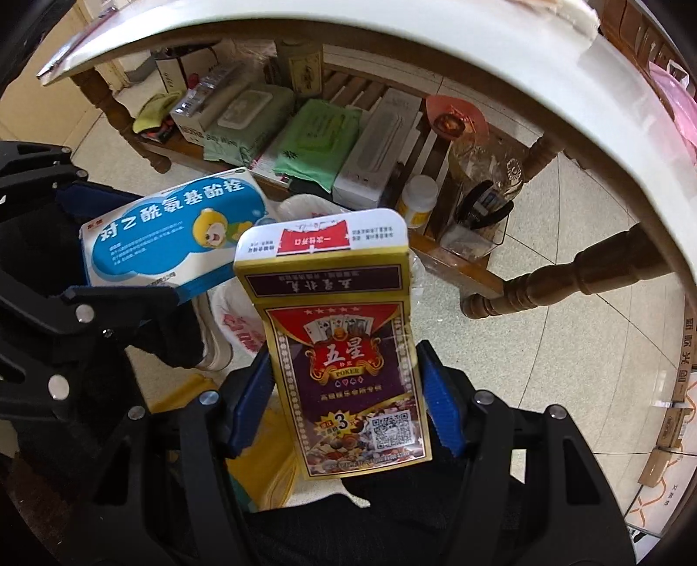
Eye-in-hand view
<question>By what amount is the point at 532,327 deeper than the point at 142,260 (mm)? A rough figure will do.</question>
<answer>450 millimeters</answer>
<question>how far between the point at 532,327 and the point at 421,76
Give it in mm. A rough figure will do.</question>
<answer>865 millimeters</answer>
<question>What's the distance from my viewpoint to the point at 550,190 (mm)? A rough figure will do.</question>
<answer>625 millimeters</answer>
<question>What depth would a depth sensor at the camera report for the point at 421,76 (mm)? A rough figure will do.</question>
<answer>711 millimeters</answer>
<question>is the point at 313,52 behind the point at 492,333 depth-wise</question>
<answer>no</answer>
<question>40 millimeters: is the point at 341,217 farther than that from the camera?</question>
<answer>yes</answer>
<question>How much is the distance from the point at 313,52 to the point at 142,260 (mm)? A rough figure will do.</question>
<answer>432 millimeters</answer>
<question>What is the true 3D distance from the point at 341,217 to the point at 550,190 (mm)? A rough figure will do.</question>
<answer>872 millimeters</answer>
